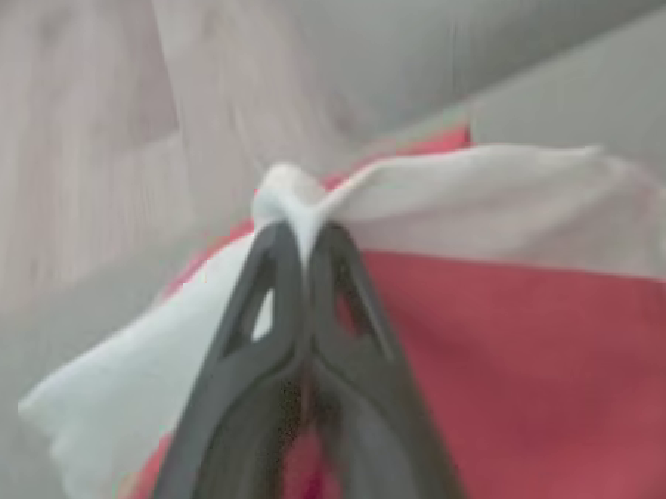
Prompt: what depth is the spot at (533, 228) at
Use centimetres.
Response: Roughly 12 centimetres from the viewpoint.

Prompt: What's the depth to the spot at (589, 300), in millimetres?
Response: The depth is 123 millimetres.

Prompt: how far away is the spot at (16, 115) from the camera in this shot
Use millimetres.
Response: It's about 1407 millimetres away.

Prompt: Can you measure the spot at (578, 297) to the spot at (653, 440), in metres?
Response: 0.03 metres

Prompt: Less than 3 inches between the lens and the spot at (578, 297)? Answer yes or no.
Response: no

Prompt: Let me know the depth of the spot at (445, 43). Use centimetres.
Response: Looks like 53 centimetres.

